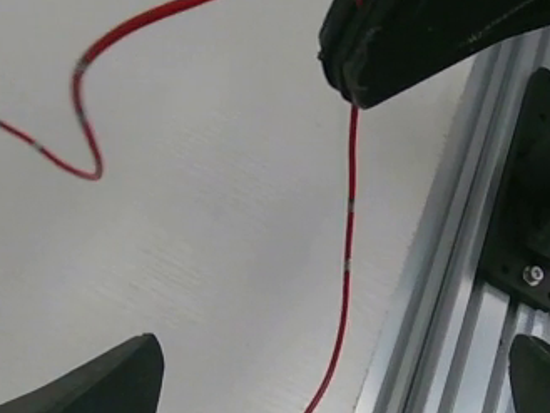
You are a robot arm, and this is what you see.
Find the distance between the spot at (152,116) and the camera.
It's about 15.4 in away.
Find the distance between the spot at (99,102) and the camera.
It's about 15.1 in away.
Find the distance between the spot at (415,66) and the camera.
It's about 4.5 in away.
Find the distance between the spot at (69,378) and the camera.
It's about 4.6 in away.
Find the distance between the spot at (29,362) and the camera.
It's about 12.4 in away.
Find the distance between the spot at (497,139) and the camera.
It's about 18.8 in away.
